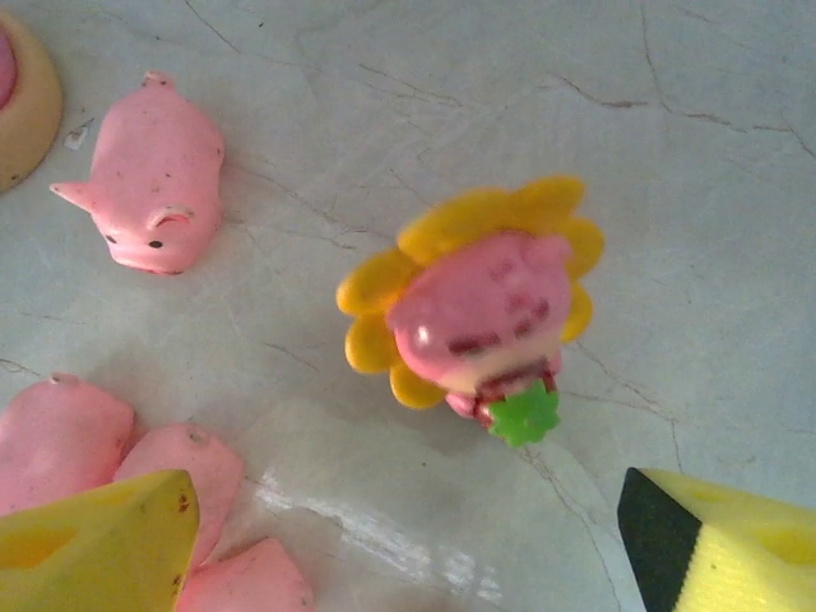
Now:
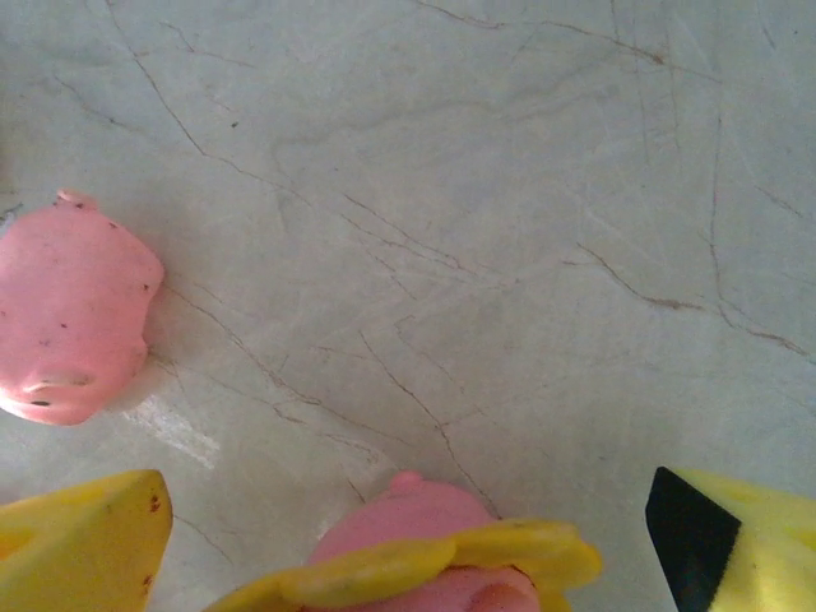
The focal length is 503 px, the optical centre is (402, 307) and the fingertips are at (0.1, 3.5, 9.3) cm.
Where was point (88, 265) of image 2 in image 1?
[178, 126]
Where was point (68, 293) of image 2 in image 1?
[167, 149]
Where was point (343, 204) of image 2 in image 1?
[360, 72]
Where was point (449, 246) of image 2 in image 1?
[448, 90]
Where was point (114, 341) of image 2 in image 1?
[202, 192]
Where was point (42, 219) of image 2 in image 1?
[138, 95]
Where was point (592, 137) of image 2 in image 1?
out of view
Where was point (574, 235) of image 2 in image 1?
[543, 65]
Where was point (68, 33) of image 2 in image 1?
out of view
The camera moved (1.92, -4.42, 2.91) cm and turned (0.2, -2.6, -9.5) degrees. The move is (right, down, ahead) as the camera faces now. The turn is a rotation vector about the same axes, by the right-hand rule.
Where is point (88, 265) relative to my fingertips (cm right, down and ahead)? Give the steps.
Match in image 1: (178, 126)
Lens distortion: small
Without the rotation = (178, 126) rotated by (-0.2, 2.6, 9.5) degrees = (237, 99)
Disparity in y = 99 - 265 = -166 px
Pixels from centre = 99 - 307 = -208 px
Depth = (focal length * move down - pixels from centre * move ahead) / disparity = (503 * (-4.42) - (-208) * 2.91) / (-166) = (-2223.26 - (-605.28)) / (-166) = -1617.98 / (-166) = 9.7 cm
Right of the camera = (x - centre x) * depth / focal length = (88 - 402) * 9.7 / 503 = -6.1 cm
Down from the camera = (y - centre y) * depth / focal length = (265 - 307) * 9.7 / 503 = -0.8 cm
Offset = (right, down, depth) - fingertips = (-6.1, -0.8, 9.7) - (0.1, 3.5, 9.3) = (-6.2, -4.3, 0.4) cm
Between the fingers? no
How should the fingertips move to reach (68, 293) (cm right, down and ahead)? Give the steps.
Match in image 1: (167, 149)
Lens distortion: small
Without the rotation = (167, 149) rotated by (-0.2, 2.6, 9.5) degrees = (223, 120)
Disparity in y = 120 - 293 = -173 px
Pixels from centre = 120 - 307 = -187 px
Depth = (focal length * move down - pixels from centre * move ahead) / disparity = (503 * (-4.42) - (-187) * 2.91) / (-173) = (-2223.26 - (-544.17)) / (-173) = -1679.09 / (-173) = 9.7 cm
Right of the camera = (x - centre x) * depth / focal length = (68 - 402) * 9.7 / 503 = -6.4 cm
Down from the camera = (y - centre y) * depth / focal length = (293 - 307) * 9.7 / 503 = -0.3 cm
Offset = (right, down, depth) - fingertips = (-6.4, -0.3, 9.7) - (0.1, 3.5, 9.3) = (-6.5, -3.8, 0.4) cm
Between the fingers? no
